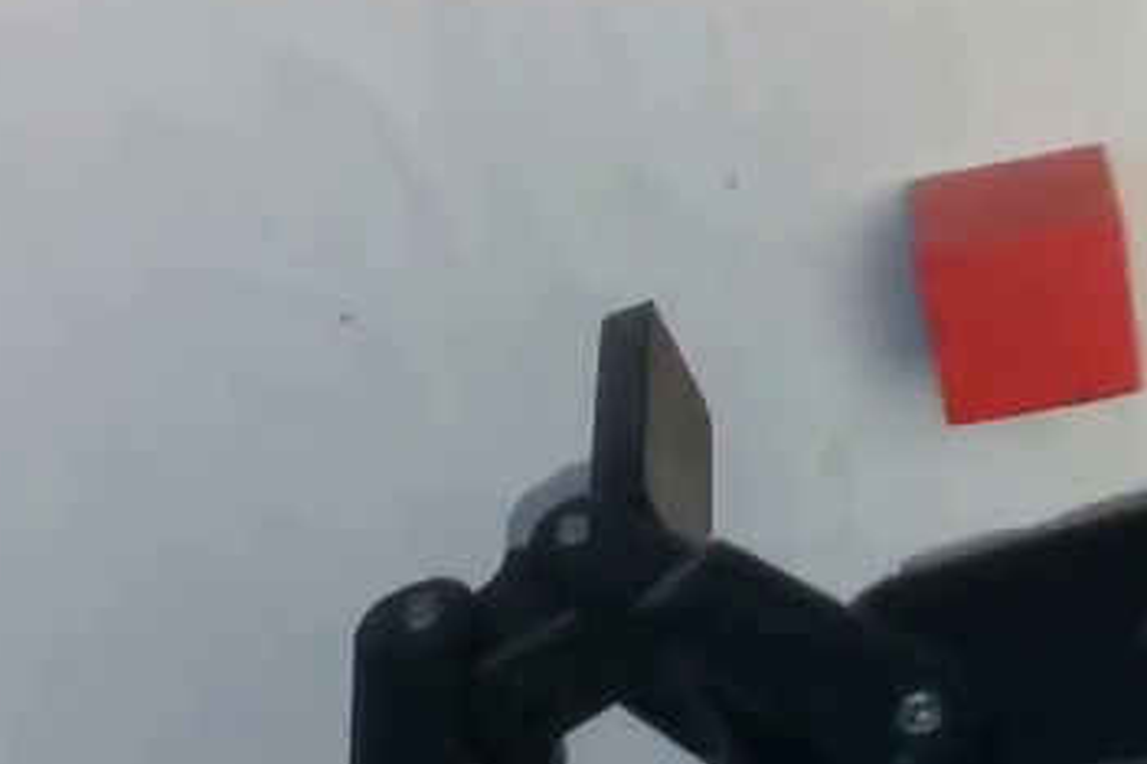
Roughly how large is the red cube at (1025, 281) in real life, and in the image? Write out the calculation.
Real span: about 6.3 cm
Endpoints: (1003, 166), (1049, 406)
Span in the image = sqrt((1049 - 1003)^2 + (406 - 166)^2) = 244 px
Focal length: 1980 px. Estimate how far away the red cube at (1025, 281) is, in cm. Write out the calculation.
Depth = focal length * real span / span in the image = 1980 * 6.3 / 244 = 51.1 cm
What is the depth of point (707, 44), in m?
0.50
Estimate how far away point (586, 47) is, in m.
0.50
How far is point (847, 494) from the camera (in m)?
0.56
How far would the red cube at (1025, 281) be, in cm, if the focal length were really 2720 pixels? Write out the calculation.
Depth = focal length * real span / span in the image = 2720 * 6.3 / 244 = 70.2 cm
